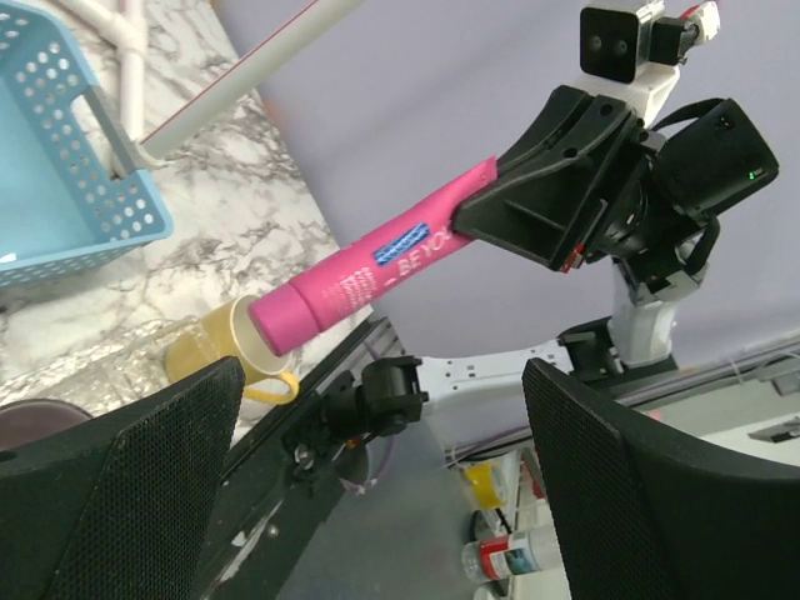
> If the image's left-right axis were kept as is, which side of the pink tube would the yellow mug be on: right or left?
left
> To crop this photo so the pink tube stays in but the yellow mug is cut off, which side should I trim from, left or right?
left
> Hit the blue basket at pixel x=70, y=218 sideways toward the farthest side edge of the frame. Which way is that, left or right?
right
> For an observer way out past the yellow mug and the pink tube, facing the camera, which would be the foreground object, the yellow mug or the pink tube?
the yellow mug
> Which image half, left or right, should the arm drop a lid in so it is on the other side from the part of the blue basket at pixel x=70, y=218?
right
